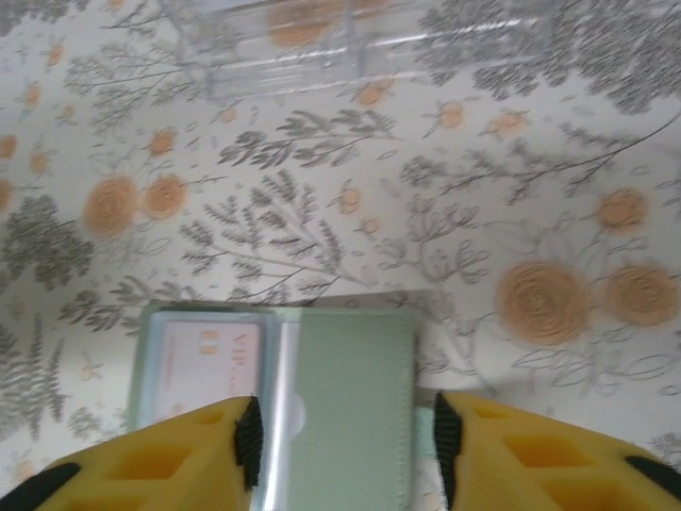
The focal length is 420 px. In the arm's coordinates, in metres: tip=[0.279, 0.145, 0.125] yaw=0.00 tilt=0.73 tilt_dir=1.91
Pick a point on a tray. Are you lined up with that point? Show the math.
Tray: pixel (351, 43)
Going straight down, the gripper lands at: (410, 383)
Error right in the image ≈ -0.025 m
Error up in the image ≈ 0.192 m
Image right, in the arm's axes = (cos(yaw), sin(yaw)) = (cos(0.00), sin(0.00)) = (1.000, 0.000)
Image up, in the arm's axes = (-sin(yaw), cos(yaw)) = (0.000, 1.000)
Move = error right × image right + error up × image up = -0.025 × (1.000, 0.000) + 0.192 × (0.000, 1.000) = (-0.025, 0.192) m
Goal = tip + move = (0.279, 0.145) + (-0.025, 0.192) = (0.254, 0.337) m
Distance to move = √((-0.025)² + 0.192²) = 0.194 m
Lined up (within 0.02 m)? 0.194 ≥ 0.02, so no
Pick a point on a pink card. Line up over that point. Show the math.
Pink card: pixel (202, 362)
Going straight down, the gripper lands at: (410, 383)
Error right in the image ≈ -0.108 m
Error up in the image ≈ 0.010 m
Image right, in the arm's axes = (cos(yaw), sin(yaw)) = (cos(0.00), sin(0.00)) = (1.000, 0.000)
Image up, in the arm's axes = (-sin(yaw), cos(yaw)) = (0.000, 1.000)
Move = error right × image right + error up × image up = -0.108 × (1.000, 0.000) + 0.010 × (0.000, 1.000) = (-0.108, 0.010) m
Goal = tip + move = (0.279, 0.145) + (-0.108, 0.010) = (0.171, 0.155) m
Distance to move = √((-0.108)² + 0.010²) = 0.108 m
Lined up before the move (within 0.02 m)? 0.108 ≥ 0.02, so no
